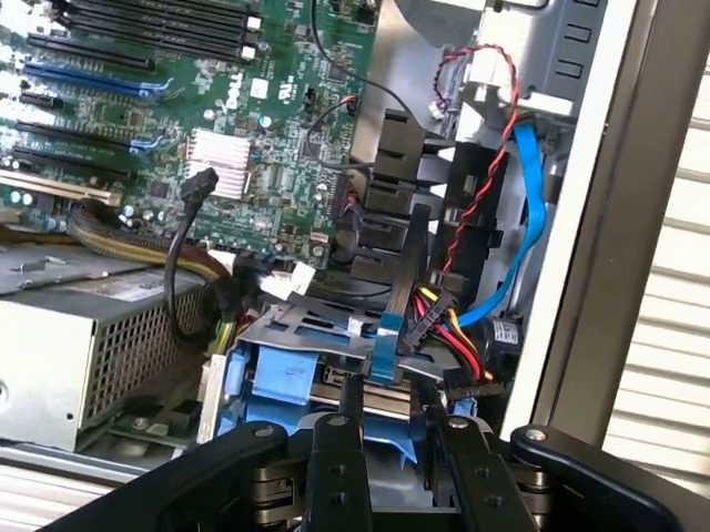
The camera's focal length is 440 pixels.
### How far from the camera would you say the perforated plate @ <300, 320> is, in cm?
25.2 cm

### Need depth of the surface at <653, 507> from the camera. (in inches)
3.1 in

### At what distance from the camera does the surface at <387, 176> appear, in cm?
25.3 cm

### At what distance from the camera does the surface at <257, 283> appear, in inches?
11.1 in

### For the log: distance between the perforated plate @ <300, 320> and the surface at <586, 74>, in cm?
18.3 cm

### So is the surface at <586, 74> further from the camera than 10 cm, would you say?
yep

